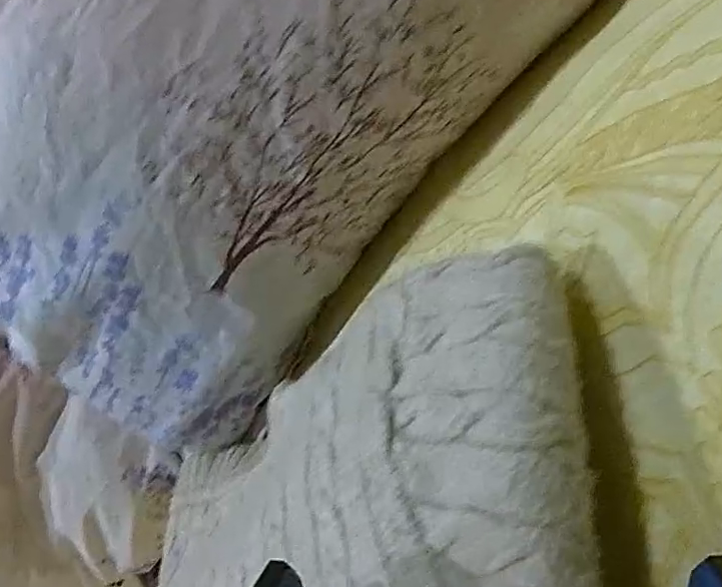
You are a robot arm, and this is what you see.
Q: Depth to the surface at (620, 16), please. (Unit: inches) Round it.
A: Depth: 7 in.
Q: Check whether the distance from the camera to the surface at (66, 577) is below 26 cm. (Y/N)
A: N.
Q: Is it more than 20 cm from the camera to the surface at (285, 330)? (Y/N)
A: Y.
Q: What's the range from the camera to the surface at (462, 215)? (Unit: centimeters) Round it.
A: Depth: 21 cm.
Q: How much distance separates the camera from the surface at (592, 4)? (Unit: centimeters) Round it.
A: Roughly 19 cm.
